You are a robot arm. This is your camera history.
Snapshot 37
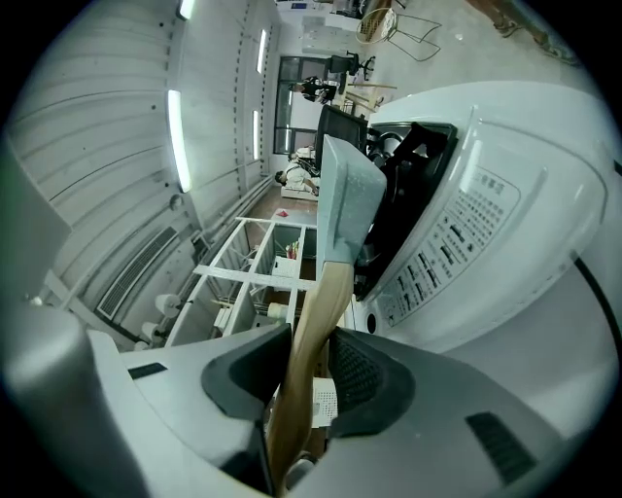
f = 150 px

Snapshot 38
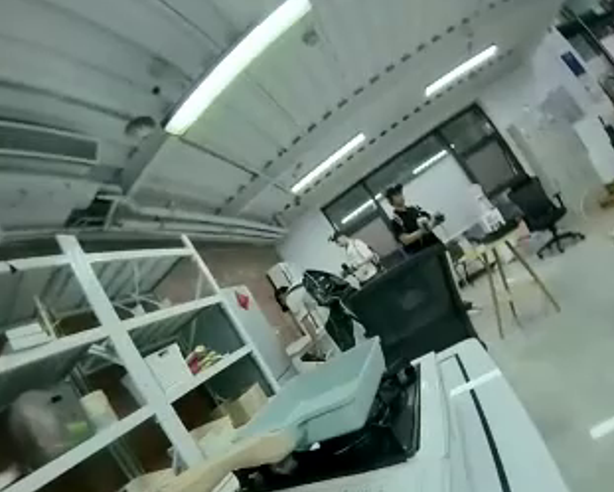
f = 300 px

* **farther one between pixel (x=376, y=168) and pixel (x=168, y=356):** pixel (x=376, y=168)
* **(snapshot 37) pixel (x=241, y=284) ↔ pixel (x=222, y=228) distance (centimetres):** 114.9
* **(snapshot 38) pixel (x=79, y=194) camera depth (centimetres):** 179.9
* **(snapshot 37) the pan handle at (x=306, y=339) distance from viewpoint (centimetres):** 8.6
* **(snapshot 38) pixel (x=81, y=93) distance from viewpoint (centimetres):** 160.5
